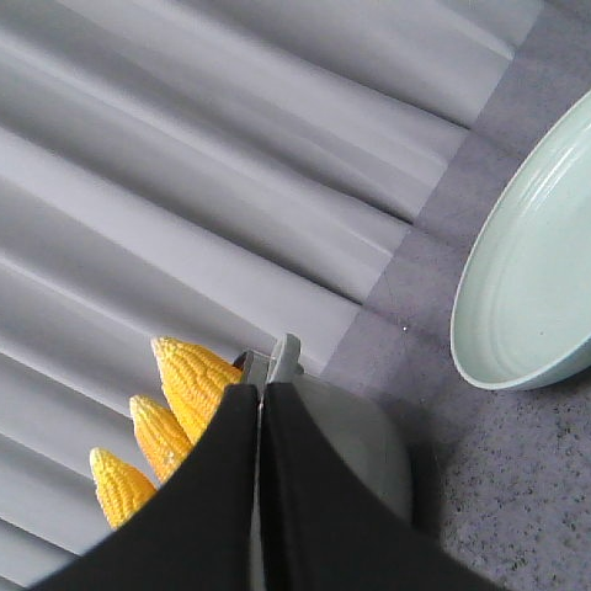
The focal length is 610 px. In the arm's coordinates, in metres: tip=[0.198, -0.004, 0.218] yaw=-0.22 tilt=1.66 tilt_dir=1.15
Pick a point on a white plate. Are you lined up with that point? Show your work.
White plate: pixel (558, 283)
Where the gripper would land if lowered straight down: right of the image
Error right in the image ~ 0.069 m, ignoring height (the point only appears left of the landing spot because of the viewpoint)
Error up in the image ~ 0.219 m
Image right, in the arm's axes = (cos(yaw), sin(yaw)) = (cos(-0.22), sin(-0.22)) = (0.976, -0.218)
Image up, in the arm's axes = (-sin(yaw), cos(yaw)) = (0.218, 0.976)
Move = error right * image right + error up * image up = 0.069 * (0.976, -0.218) + 0.219 * (0.218, 0.976) = (0.115, 0.199) m
New position = tip + move = (0.198, -0.004) + (0.115, 0.199) = (0.313, 0.195) m
Length of the move = sqrt(0.115**2 + 0.199**2) = 0.230 m
Lined up (within 0.02 m)? 0.230 >= 0.02, so no
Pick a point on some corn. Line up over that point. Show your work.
Corn: pixel (193, 374)
Where the gripper would land if lowered straight down: right of the image
Error right in the image ~ -0.099 m
Error up in the image ~ 0.317 m
Image right, in the arm's axes = (cos(yaw), sin(yaw)) = (cos(-0.22), sin(-0.22)) = (0.976, -0.218)
Image up, in the arm's axes = (-sin(yaw), cos(yaw)) = (0.218, 0.976)
Move = error right * image right + error up * image up = -0.099 * (0.976, -0.218) + 0.317 * (0.218, 0.976) = (-0.028, 0.331) m
New position = tip + move = (0.198, -0.004) + (-0.028, 0.331) = (0.170, 0.327) m
Length of the move = sqrt((-0.028)**2 + 0.331**2) = 0.332 m
Lined up already (within 0.02 m)? 0.332 >= 0.02, so no
